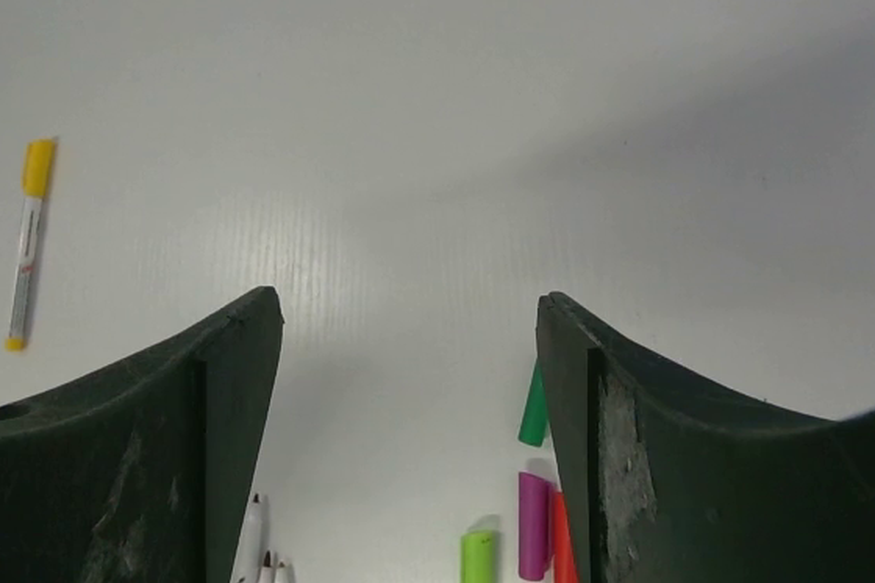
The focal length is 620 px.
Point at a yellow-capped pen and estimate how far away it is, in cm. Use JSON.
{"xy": [39, 153], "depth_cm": 40.8}
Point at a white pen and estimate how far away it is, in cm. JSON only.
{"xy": [249, 580], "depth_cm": 29.4}
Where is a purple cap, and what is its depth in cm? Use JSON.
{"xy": [533, 490], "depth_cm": 25.9}
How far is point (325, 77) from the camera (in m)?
0.354
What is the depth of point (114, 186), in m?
0.388
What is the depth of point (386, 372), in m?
0.301
